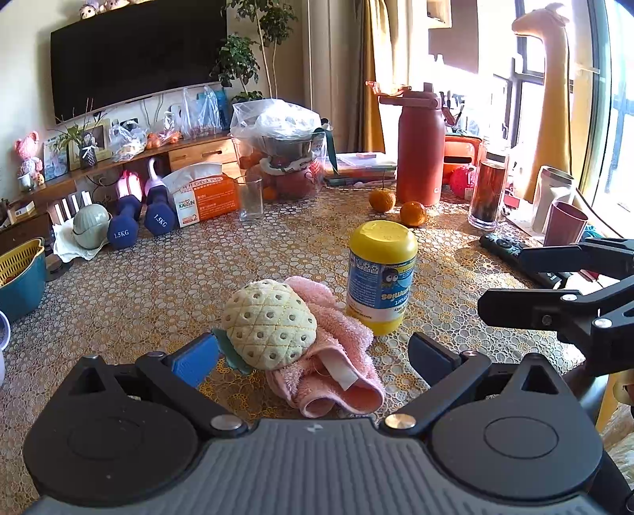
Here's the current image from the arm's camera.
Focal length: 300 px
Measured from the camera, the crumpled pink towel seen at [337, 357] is 0.216 m away.
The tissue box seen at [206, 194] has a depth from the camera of 0.527 m.
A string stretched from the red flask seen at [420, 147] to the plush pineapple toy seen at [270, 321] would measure 0.477 m.
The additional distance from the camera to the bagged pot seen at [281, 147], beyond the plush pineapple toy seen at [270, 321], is 0.334 m.
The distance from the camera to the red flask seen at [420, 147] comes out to 0.526 m.
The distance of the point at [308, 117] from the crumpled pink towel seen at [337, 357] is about 0.553 m.
